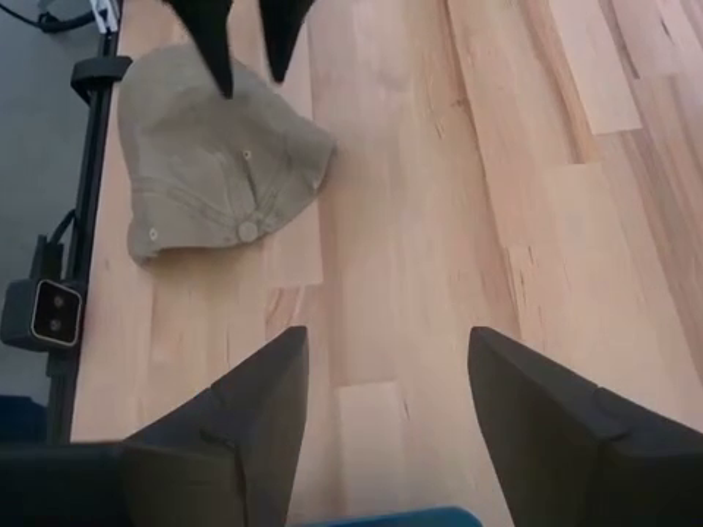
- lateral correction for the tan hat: left
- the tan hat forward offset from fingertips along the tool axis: 11.4 inches
